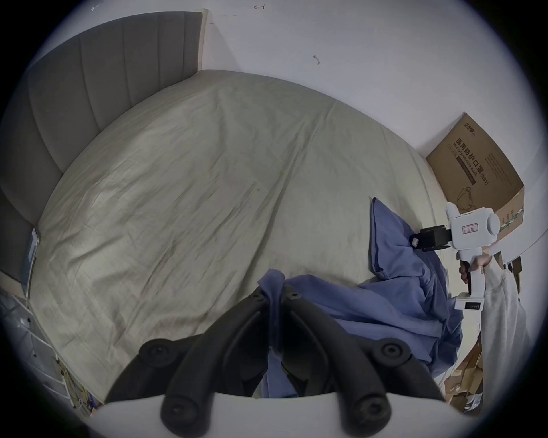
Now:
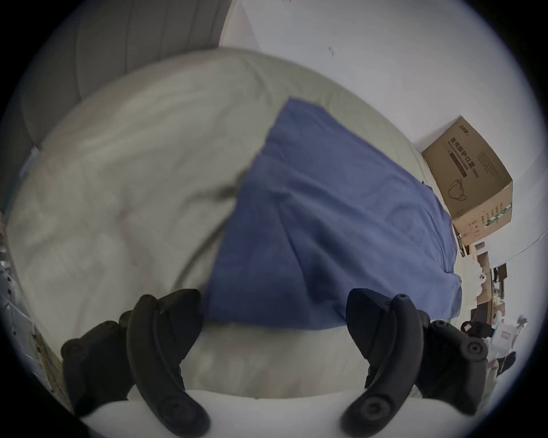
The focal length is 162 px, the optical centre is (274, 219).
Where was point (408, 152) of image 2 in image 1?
[411, 169]
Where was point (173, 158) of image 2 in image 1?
[140, 283]
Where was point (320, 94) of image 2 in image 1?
[301, 127]
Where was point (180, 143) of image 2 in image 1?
[142, 263]
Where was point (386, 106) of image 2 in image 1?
[384, 113]
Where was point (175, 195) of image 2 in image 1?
[149, 321]
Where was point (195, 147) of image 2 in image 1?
[154, 270]
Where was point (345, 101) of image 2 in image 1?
[334, 124]
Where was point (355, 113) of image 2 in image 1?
[344, 141]
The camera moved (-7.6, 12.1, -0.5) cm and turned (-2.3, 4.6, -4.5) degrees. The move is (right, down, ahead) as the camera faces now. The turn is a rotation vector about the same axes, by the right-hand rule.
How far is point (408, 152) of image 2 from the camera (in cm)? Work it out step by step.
In image 1: (411, 169)
Lens distortion: too large to triangulate
Estimated depth ~ 52.7 cm
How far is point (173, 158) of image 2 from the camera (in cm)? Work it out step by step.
In image 1: (140, 283)
Lens distortion: too large to triangulate
Estimated depth ~ 13.7 cm
